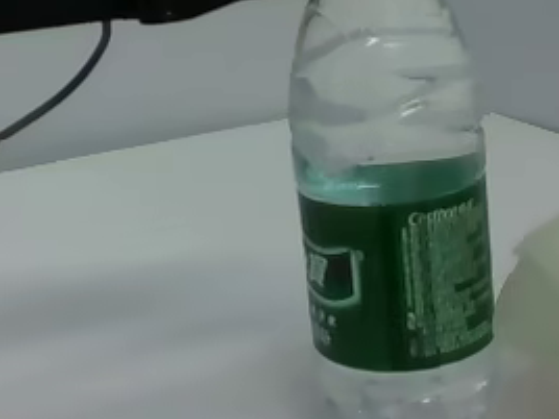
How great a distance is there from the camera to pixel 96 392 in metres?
0.458

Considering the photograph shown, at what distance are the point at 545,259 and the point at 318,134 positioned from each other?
0.103 meters

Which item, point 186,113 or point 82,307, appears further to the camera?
point 186,113

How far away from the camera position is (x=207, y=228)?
631 mm

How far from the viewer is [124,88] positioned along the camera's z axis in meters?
0.815

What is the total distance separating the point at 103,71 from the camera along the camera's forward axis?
0.807m

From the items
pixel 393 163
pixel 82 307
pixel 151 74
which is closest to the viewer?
pixel 393 163

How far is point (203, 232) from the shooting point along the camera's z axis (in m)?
0.624

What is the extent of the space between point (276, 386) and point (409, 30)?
148 mm

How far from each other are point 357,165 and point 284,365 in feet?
0.400

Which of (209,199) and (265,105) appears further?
(265,105)

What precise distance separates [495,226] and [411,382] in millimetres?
229

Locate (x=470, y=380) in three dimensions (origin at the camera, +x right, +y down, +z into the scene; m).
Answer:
(0.058, 0.052, 0.394)

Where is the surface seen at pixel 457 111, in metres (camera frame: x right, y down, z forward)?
(0.053, -0.029, 0.373)

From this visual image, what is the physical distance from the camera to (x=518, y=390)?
1.434 feet

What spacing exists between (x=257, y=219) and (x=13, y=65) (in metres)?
0.235

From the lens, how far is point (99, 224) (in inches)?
25.63

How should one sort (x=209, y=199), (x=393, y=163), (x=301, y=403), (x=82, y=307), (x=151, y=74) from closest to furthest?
(x=393, y=163)
(x=301, y=403)
(x=82, y=307)
(x=209, y=199)
(x=151, y=74)

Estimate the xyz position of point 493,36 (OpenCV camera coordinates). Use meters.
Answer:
(0.137, -0.111, 0.805)

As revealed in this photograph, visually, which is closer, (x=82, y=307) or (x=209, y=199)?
(x=82, y=307)

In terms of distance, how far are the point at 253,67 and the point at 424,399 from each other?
1.583 ft

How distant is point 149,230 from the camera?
63.4 centimetres

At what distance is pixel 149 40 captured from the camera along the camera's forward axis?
2.662 ft
